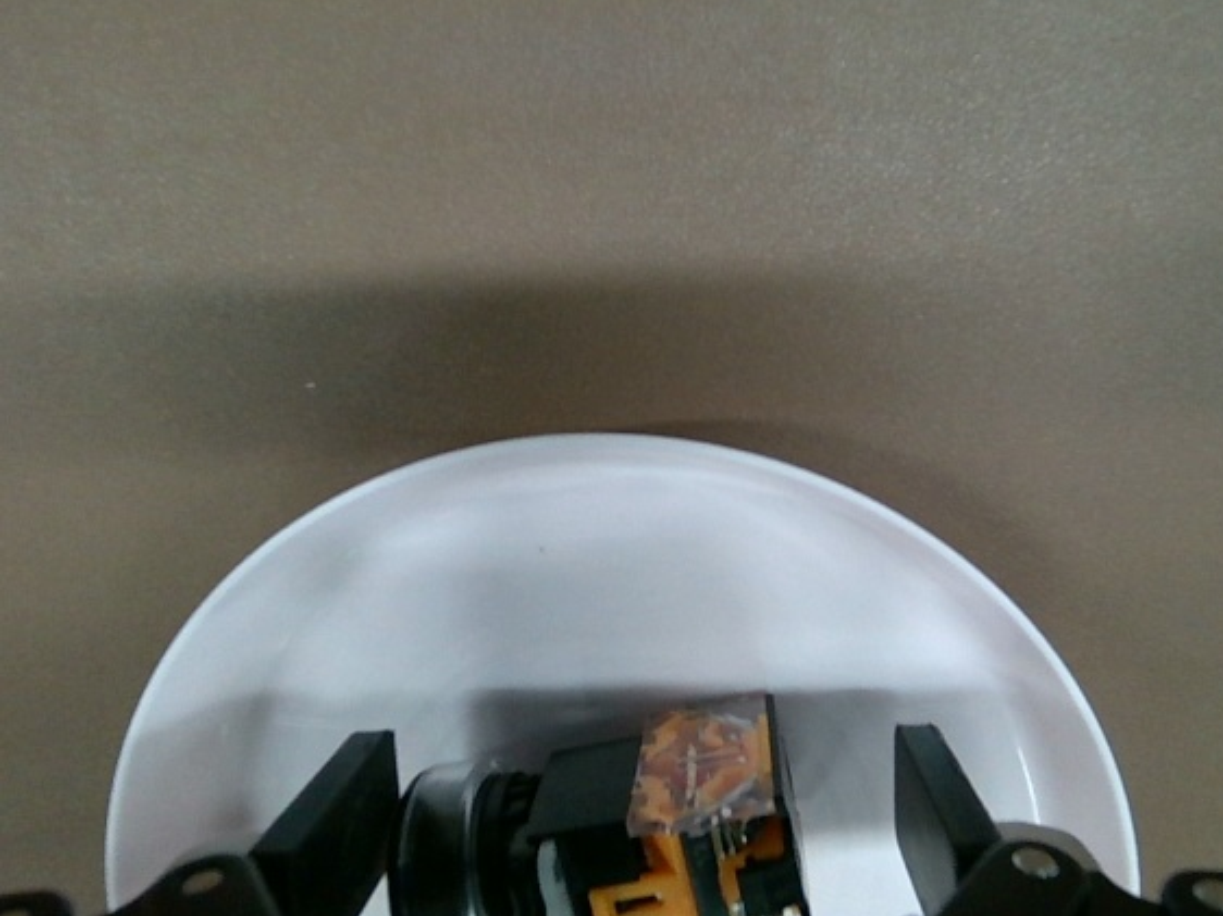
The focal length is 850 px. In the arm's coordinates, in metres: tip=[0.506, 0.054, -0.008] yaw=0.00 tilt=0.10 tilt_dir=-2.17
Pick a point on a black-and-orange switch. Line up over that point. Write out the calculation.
Black-and-orange switch: pixel (664, 849)
Going straight down, the gripper lands at: (645, 742)
Error right in the image ≈ 0.007 m
Error up in the image ≈ 0.001 m
Image right, in the arm's axes = (cos(yaw), sin(yaw)) = (cos(0.00), sin(0.00)) = (1.000, 0.000)
Image up, in the arm's axes = (-sin(yaw), cos(yaw)) = (0.000, 1.000)
Move = error right × image right + error up × image up = 0.007 × (1.000, 0.000) + 0.001 × (0.000, 1.000) = (0.007, 0.001) m
Target = tip + move = (0.506, 0.054) + (0.007, 0.001) = (0.513, 0.055) m
Distance to move = √(0.007² + 0.001²) = 0.007 m
Lined up before the move (within 0.02 m)? 0.007 < 0.02, so yes
